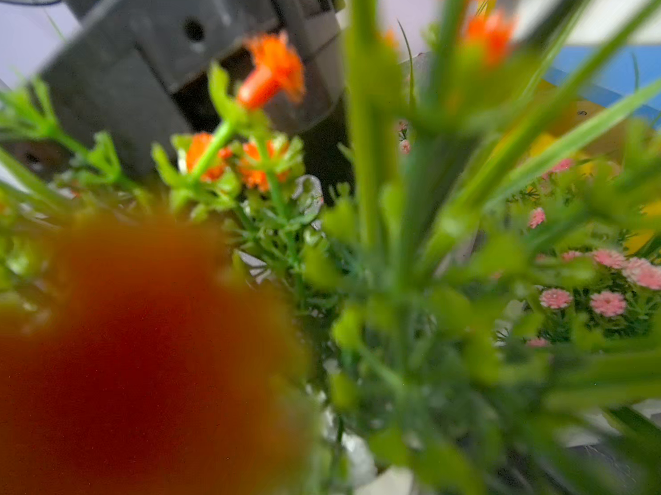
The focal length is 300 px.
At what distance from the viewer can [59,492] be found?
4.5 centimetres

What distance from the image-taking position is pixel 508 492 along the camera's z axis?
0.07 m

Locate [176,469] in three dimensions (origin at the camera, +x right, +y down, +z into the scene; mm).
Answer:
(-27, 36, 51)

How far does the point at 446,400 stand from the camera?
1.75 inches

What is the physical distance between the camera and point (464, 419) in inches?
1.74

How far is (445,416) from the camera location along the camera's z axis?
0.146 ft

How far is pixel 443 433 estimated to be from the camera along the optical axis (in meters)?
0.04

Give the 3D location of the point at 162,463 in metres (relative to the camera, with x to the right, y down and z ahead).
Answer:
(-0.030, 0.035, 0.051)

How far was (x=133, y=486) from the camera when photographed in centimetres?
4.9

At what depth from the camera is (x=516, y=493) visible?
0.217 ft

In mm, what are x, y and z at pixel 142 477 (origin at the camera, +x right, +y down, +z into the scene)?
(-33, 37, 50)

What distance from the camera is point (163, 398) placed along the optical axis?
53 mm
